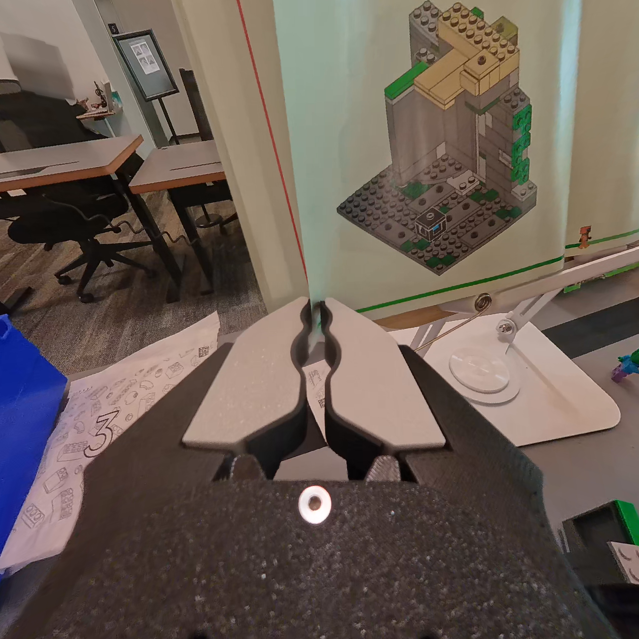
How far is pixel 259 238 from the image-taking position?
136 mm

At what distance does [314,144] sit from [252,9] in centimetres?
5.4

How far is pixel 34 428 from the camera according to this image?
0.27 meters

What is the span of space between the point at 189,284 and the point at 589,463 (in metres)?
1.90

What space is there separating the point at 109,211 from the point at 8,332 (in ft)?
5.14

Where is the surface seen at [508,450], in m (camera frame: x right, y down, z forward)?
(0.044, 0.031, 0.063)

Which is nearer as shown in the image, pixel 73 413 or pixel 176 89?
pixel 73 413

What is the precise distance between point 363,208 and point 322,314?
5.7 cm

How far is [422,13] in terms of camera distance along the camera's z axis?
0.360ft

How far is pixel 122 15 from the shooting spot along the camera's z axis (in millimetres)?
4211

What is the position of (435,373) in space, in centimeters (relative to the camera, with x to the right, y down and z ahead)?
(3.6, 1.7, 8.4)

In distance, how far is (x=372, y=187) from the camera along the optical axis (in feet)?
0.42

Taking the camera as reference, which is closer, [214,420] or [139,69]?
[214,420]

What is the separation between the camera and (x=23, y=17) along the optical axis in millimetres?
2473

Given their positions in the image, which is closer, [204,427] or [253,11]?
[204,427]

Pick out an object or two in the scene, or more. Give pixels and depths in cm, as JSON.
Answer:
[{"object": "blue bin", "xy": [20, 415], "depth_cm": 26.2}, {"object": "pale green page", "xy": [345, 138], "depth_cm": 12.0}, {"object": "printed paper bag", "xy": [104, 415], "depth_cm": 26.3}]

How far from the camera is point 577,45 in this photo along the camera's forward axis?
0.13 metres

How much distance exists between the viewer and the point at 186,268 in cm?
189.6
